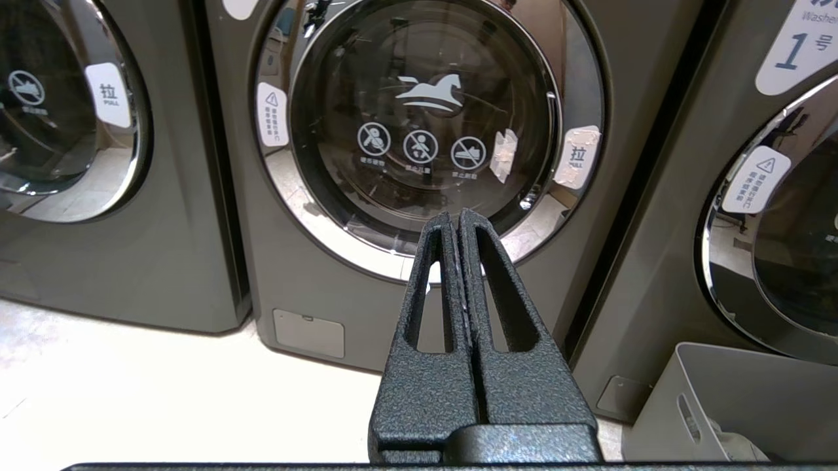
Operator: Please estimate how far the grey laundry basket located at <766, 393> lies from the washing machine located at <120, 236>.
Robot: 1.311 m
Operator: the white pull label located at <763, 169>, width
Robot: 0.061 m
